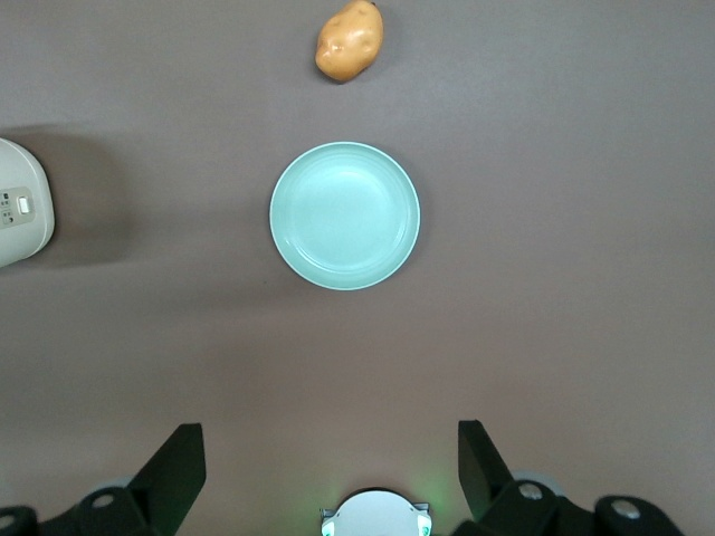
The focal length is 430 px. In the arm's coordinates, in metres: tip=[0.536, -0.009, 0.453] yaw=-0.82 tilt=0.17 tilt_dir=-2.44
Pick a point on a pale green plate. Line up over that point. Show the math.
Pale green plate: at (344, 216)
Spot straight below the gripper: (358, 212)
Gap right in the picture: about -0.019 m
Gap up in the picture: about -0.004 m
Picture right, in the arm's axes = (cos(yaw), sin(yaw)) = (cos(-0.82), sin(-0.82)) = (0.682, -0.731)
Picture up, in the arm's axes = (-sin(yaw), cos(yaw)) = (0.731, 0.682)
Move = gap right * picture right + gap up * picture up = -0.019 * (0.682, -0.731) + (-0.004) * (0.731, 0.682) = (-0.016, 0.011) m
Goal = tip + move = (0.536, -0.009) + (-0.016, 0.011) = (0.520, 0.002) m
Length of the move = sqrt((-0.016)^2 + 0.011^2) = 0.019 m
Lined up already (within 0.02 m)? 0.019 < 0.02, so yes
